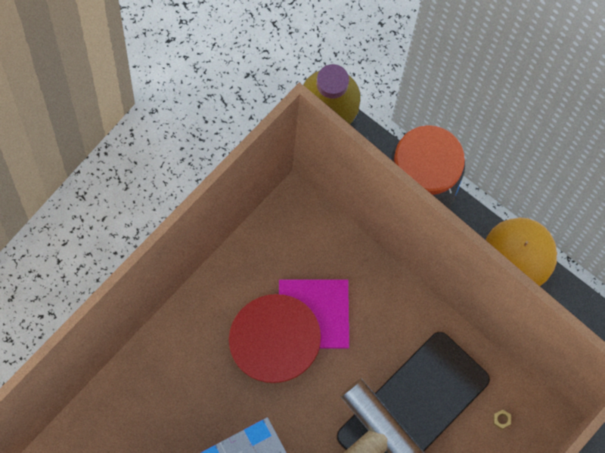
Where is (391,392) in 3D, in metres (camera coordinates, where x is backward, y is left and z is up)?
(-1.683, -0.087, -0.162)

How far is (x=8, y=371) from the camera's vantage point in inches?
90.89

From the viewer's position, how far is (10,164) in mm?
2155

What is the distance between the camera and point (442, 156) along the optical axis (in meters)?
1.64

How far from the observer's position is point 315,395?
5.537 feet

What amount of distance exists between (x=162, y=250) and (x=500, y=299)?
31.4cm

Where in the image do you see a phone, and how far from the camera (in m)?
(426, 392), 1.684 m

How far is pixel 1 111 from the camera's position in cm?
200.3

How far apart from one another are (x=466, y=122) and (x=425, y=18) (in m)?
0.22

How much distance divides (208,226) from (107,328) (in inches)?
5.40

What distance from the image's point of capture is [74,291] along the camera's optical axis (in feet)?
7.69

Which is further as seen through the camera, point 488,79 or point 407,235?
point 488,79

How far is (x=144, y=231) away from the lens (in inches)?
93.39

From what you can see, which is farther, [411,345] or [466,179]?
[466,179]

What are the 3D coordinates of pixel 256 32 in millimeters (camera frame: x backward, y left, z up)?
(-2463, 65, 278)

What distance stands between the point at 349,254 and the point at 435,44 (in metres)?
0.47

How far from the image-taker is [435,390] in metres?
1.69
